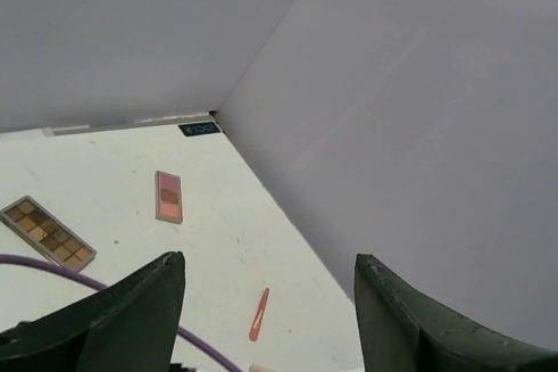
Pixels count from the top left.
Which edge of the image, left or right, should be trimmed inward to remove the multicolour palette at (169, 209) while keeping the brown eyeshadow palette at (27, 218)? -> Right.
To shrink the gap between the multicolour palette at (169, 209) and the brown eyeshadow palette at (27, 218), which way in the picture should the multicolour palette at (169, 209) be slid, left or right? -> Left.
